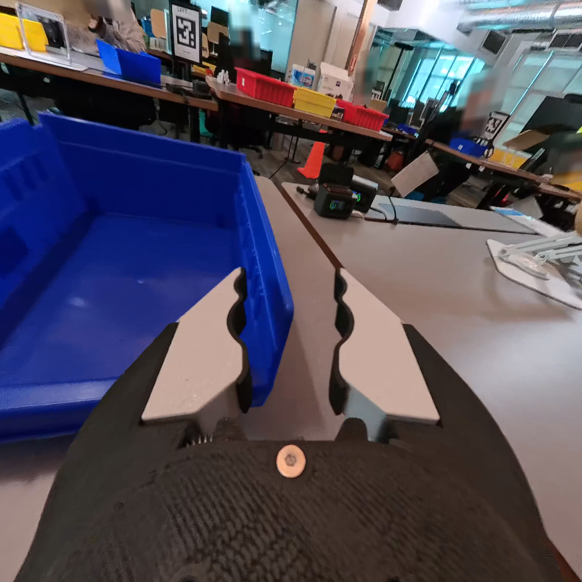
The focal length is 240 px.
Work out how far the point at x=64, y=308 is from the camera's viewpoint. In cm, please. Number only.
Answer: 20.8
Tell me the distance from the camera to the point at x=38, y=481. In cm, please. Number only.
Answer: 13.0
What's the range from the camera to the point at x=328, y=174 in cm? Number only.
Answer: 50.1
For the log: distance between the point at x=193, y=239 and the point at x=442, y=319 in cm? Number only.
Answer: 35.9
Give me the difference in range between the point at x=213, y=26 and the point at x=193, y=239, the first being farther. In cm, please. Number only.
Answer: 347.6
The point at x=442, y=319 and the point at x=10, y=37: how much farther off is the second one in cm? Number only.
Answer: 74.0
How much distance lies between the point at x=38, y=481 and the point at x=10, y=37, point to point in cm? Number only.
Answer: 190.5
